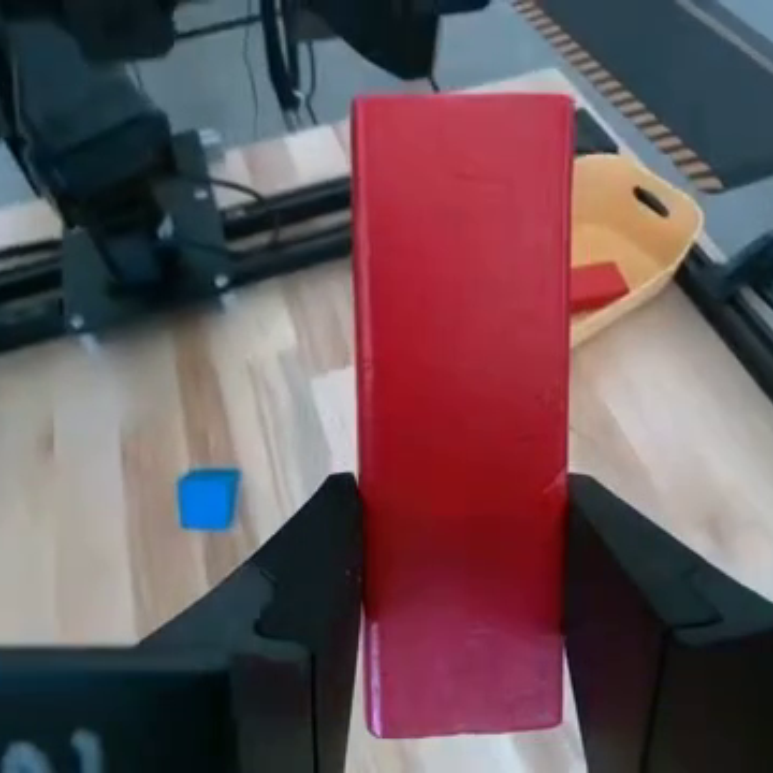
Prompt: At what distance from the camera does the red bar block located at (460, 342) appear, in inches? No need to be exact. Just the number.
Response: 4

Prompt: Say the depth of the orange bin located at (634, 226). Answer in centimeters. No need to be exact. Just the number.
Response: 51

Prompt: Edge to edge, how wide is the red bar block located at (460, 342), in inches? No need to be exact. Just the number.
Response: 1

